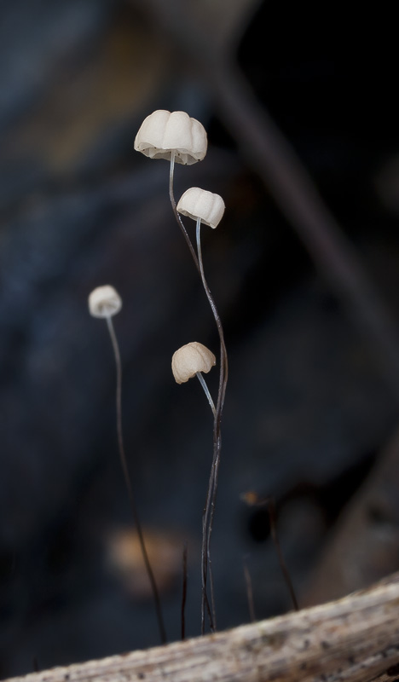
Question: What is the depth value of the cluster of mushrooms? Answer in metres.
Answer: 0.085

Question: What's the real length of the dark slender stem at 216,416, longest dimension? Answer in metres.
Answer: 0.048

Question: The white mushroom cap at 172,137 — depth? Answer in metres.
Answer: 0.080

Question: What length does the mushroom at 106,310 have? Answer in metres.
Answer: 0.040

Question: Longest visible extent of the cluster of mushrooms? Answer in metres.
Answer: 0.046

